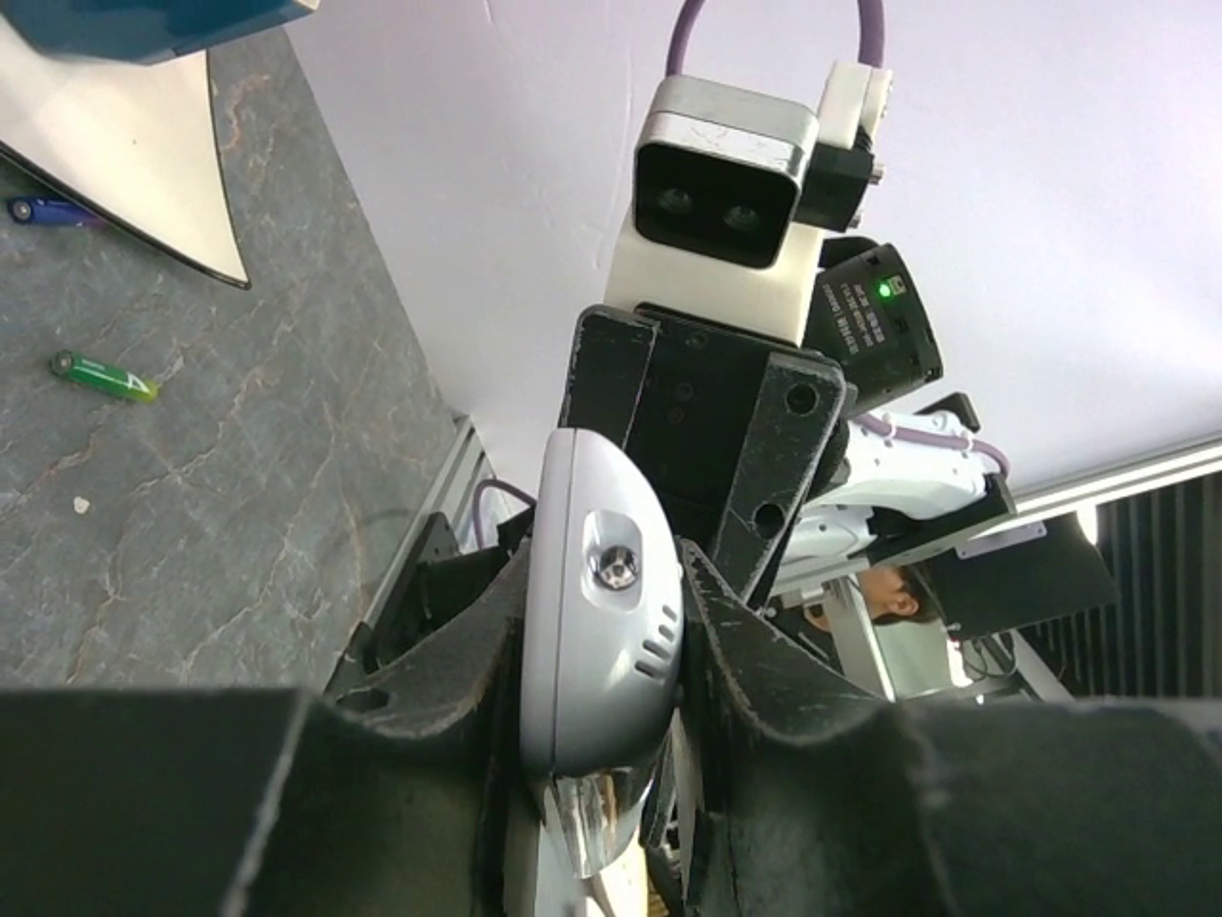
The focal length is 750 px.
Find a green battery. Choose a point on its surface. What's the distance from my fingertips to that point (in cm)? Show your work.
Where the fingertips would meet: pixel (610, 558), depth ≈ 14.9 cm
Green battery: pixel (105, 377), depth ≈ 29.8 cm
Ahead = object depth − fingertip depth = 29.8 − 14.9 = 14.9 cm
Right of the fingertips ≈ -20.6 cm
Down from the fingertips ≈ -5.3 cm
Distance = √(ahead² + right² + down²) = √(14.9² + (-20.6)² + (-5.3)²) = 26.0 cm
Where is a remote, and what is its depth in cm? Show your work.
Position in the image: (604, 610)
Edge pixels: (525, 649), (679, 660)
Apparent size = √((679 − 525)² + (660 − 649)²) = 154 px
Real size ≈ 1.9 cm
Distance = focal length × real size / apparent size = 750 × 1.9 / 154 = 9.3 cm
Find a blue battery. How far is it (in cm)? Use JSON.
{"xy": [42, 209], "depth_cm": 29.1}
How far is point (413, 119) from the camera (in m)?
0.68
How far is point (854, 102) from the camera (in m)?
0.18
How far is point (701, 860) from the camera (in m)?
0.09
